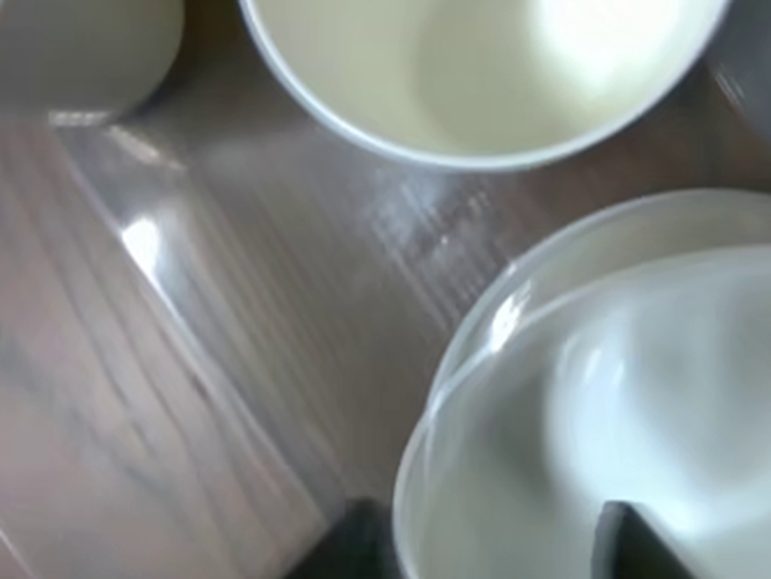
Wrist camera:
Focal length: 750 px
* **EE-frame vertical error the white bowl at pixel [485, 8]:** 56 millimeters up
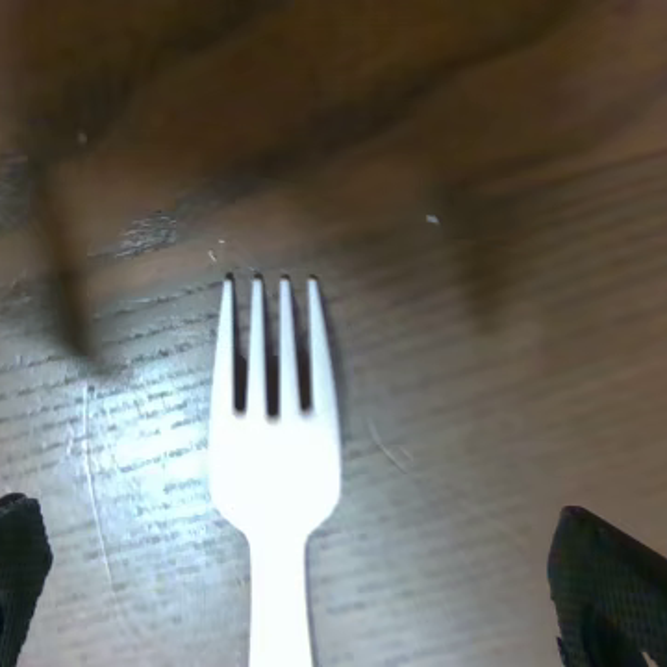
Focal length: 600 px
* **EE-frame vertical error the white fork at pixel [271, 453]:** 2 millimeters up
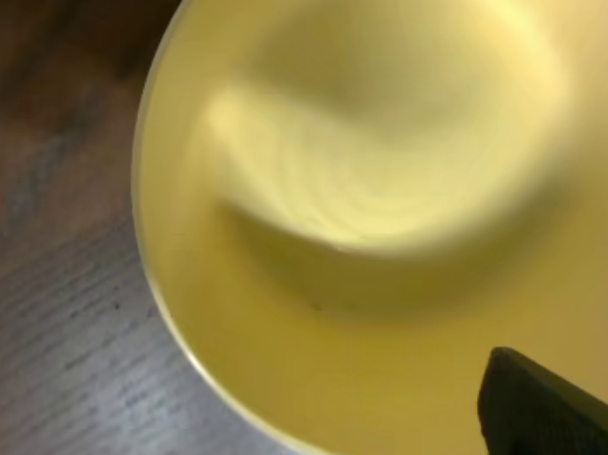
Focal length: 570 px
* **EE-frame vertical error the yellow bowl at pixel [457, 150]:** 18 millimeters up
